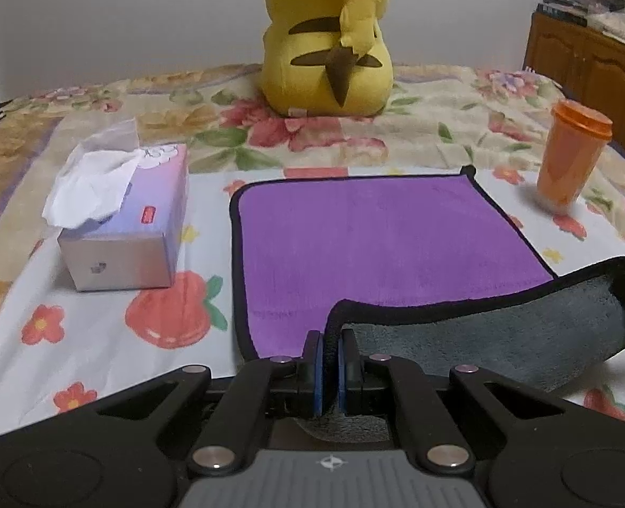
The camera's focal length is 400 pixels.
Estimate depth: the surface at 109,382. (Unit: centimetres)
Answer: About 23.0 cm.
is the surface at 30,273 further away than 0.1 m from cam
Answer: yes
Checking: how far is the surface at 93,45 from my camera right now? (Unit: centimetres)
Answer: Close to 127.2 cm.
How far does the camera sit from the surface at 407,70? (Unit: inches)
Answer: It's about 34.6 in away.
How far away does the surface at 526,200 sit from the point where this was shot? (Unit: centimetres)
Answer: The depth is 44.6 cm.
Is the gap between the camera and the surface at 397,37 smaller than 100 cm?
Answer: no
